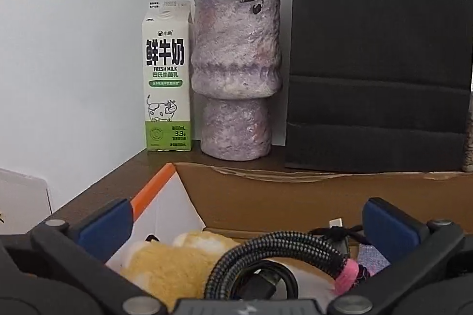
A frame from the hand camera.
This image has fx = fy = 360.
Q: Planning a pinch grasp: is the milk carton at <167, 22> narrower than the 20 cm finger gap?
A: yep
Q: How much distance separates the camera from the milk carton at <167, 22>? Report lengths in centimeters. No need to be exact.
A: about 53 cm
